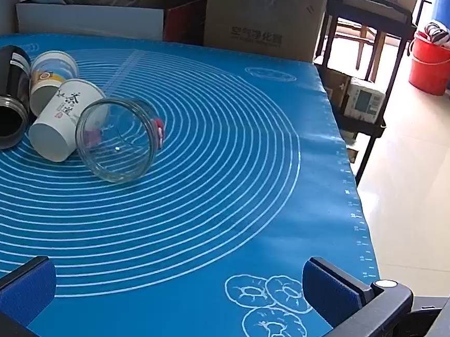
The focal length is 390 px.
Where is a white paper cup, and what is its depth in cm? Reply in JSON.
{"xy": [53, 131], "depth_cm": 37.2}
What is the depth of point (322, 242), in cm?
33.1
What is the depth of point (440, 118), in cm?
171.4
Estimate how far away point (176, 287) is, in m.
0.28
